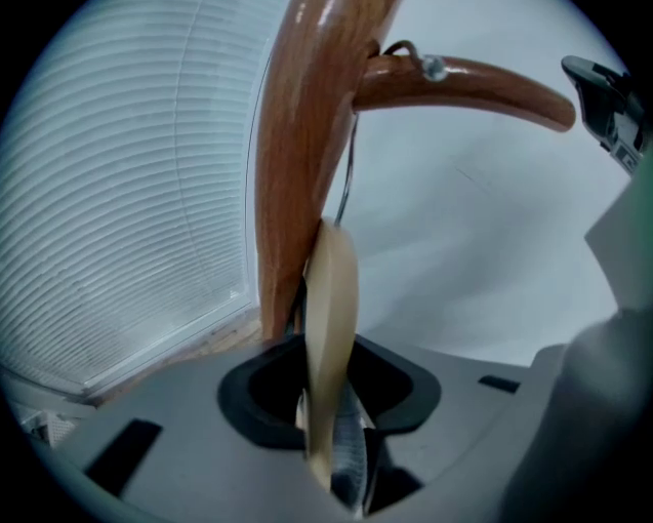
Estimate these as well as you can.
How far do you reckon the spot at (222, 188) is from the spot at (232, 210) (cm)? -> Around 7.1 centimeters.
I'm trying to tell which is farther from the camera, the spot at (232, 210) or the spot at (468, 252). -> I'd go with the spot at (232, 210).
Based on this photo, what's the distance between the spot at (191, 306) and the spot at (229, 155) (cm)? -> Looks like 48.9 centimeters.
Distance from camera: which is greater, the spot at (231, 284) or the spot at (222, 188)? -> The spot at (231, 284) is the farther one.
What margin of depth does the spot at (381, 205) have over the spot at (229, 155) (cm)? -> Something like 12.1 centimeters.
